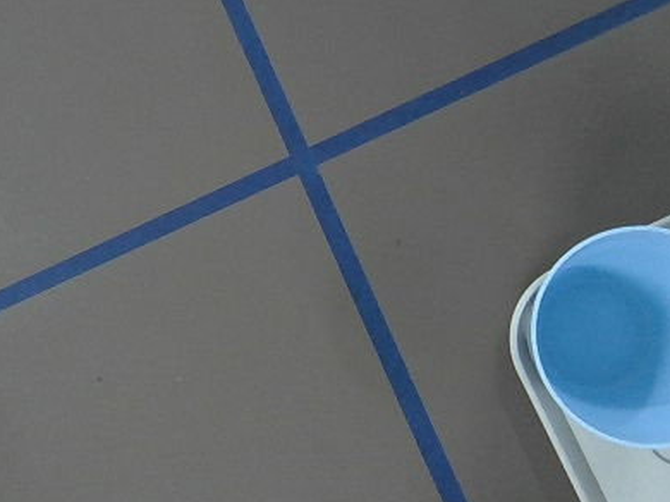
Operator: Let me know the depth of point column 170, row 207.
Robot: 39 centimeters.
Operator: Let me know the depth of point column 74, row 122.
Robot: 40 centimeters.
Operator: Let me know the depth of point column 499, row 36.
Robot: 39 centimeters.
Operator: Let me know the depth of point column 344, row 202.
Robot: 38 centimeters.
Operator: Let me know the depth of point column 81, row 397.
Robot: 38 centimeters.
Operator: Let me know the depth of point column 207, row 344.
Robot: 38 centimeters.
